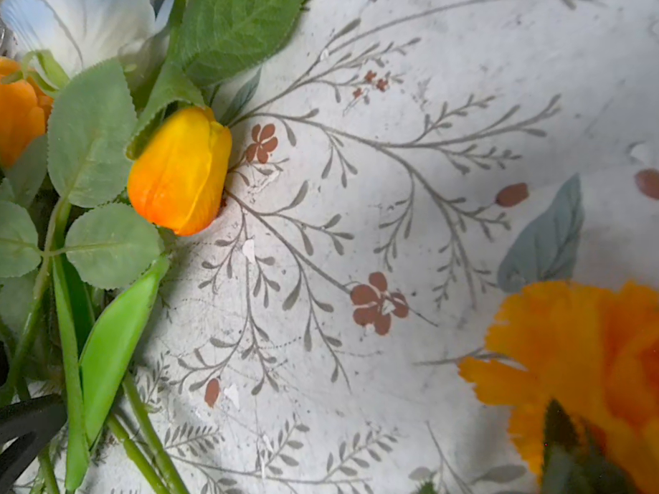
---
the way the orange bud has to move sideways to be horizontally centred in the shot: right.
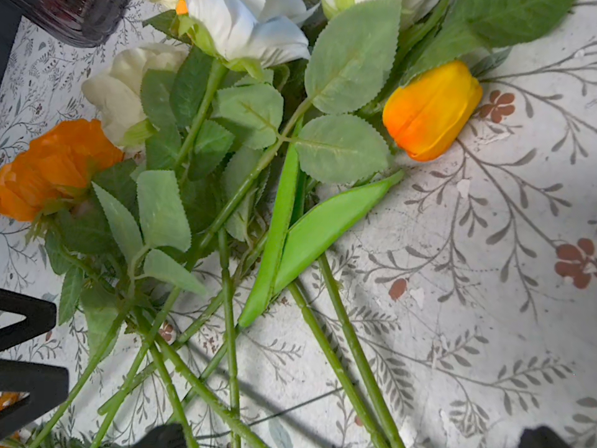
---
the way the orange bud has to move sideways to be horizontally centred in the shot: left.
